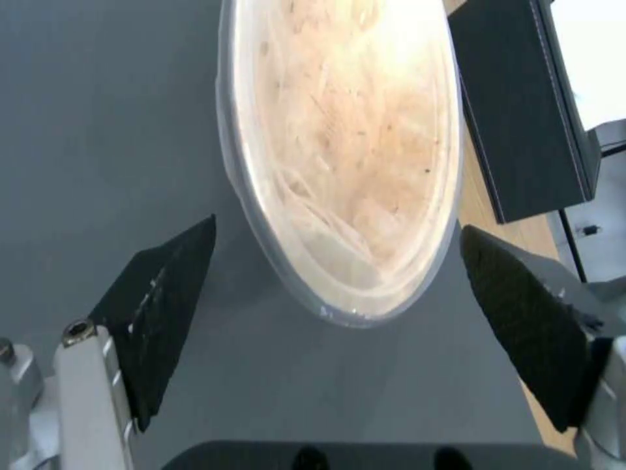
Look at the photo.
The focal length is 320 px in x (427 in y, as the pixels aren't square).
Please identify which of the point at x=295, y=414 and the point at x=334, y=294 is nearest the camera. Tell me briefly.
=> The point at x=334, y=294.
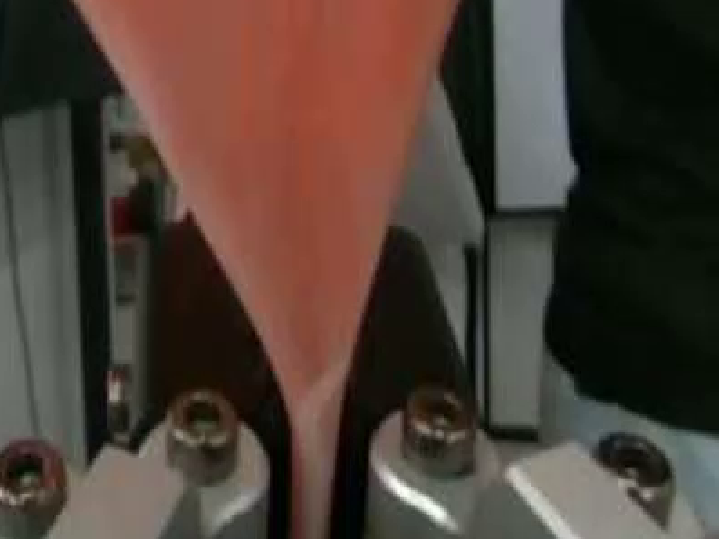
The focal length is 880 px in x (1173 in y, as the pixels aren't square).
Please identify which of the point at x=55, y=331 and the point at x=643, y=199 is nearest the camera. Tell me briefly.
=> The point at x=643, y=199.
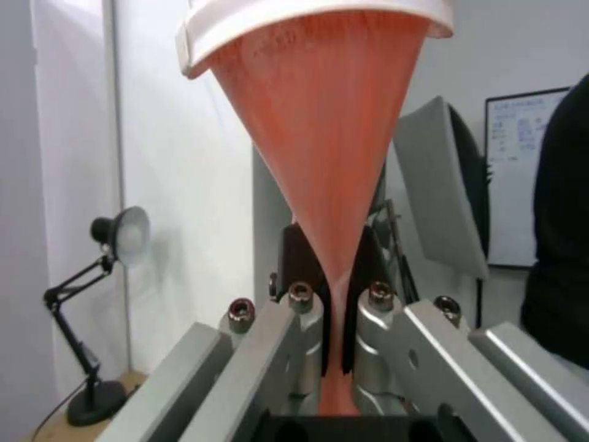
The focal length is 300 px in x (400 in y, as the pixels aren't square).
Please identify which of the point at x=423, y=218 and the point at x=124, y=357 is nearest the camera. Tell me briefly.
=> The point at x=124, y=357.
